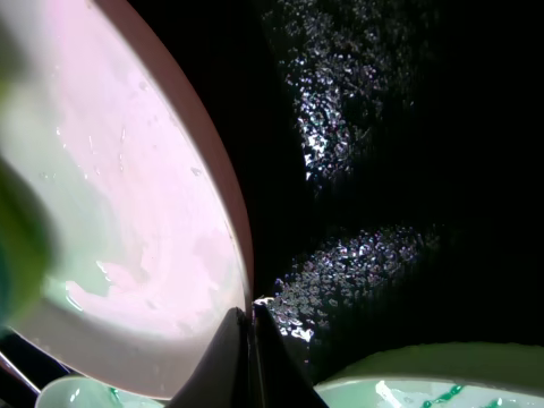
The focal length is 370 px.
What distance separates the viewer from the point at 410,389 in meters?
0.105

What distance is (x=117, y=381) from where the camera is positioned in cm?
15.7

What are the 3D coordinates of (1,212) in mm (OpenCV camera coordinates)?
(-100, 3, 127)

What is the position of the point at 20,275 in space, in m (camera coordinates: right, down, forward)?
(-0.098, 0.028, 0.135)

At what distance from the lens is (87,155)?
0.110m

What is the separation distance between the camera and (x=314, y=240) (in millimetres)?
103

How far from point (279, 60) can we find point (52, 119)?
0.075 metres

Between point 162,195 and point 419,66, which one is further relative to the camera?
point 162,195

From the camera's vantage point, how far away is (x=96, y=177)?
0.114m

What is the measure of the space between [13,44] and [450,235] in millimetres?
126

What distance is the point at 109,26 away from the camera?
8.3 centimetres

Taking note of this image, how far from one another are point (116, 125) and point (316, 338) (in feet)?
0.292

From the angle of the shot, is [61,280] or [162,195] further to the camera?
[61,280]

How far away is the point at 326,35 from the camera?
0.076 metres

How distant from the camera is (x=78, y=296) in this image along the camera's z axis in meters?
0.159

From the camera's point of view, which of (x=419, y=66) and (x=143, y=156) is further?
(x=143, y=156)

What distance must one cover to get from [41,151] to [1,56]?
3.1 cm
